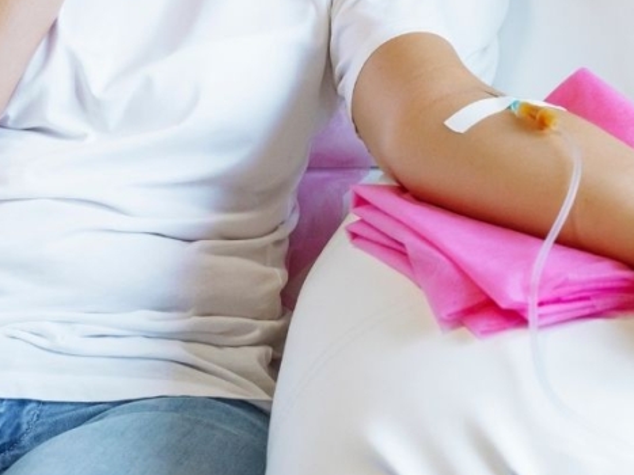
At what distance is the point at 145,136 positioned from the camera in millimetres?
1122

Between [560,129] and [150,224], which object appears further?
[150,224]

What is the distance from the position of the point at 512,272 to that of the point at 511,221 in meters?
0.11

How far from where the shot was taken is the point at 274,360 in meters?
1.16

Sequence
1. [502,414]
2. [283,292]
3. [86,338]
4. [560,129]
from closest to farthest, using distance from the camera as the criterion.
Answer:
1. [502,414]
2. [560,129]
3. [86,338]
4. [283,292]

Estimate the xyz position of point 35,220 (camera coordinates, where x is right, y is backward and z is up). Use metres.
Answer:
(-0.23, -1.11, 0.01)

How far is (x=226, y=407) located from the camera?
3.46 feet

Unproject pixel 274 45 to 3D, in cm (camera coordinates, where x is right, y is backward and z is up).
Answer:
(-4, -115, 17)

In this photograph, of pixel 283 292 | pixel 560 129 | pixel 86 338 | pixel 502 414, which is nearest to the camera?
pixel 502 414

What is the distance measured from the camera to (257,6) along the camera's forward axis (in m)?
1.16

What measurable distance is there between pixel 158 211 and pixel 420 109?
0.85ft

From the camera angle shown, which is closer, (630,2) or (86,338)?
(86,338)

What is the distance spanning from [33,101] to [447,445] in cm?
57

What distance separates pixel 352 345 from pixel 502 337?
4.3 inches

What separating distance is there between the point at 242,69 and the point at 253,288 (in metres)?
0.19

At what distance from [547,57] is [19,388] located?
648 millimetres

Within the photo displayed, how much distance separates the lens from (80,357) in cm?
108

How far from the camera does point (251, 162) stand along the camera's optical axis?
1157 mm

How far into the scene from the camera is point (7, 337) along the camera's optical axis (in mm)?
1079

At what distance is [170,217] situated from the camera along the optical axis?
113cm

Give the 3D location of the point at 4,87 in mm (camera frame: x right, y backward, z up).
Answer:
(-260, -1112, 125)

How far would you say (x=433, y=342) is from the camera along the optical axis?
800mm
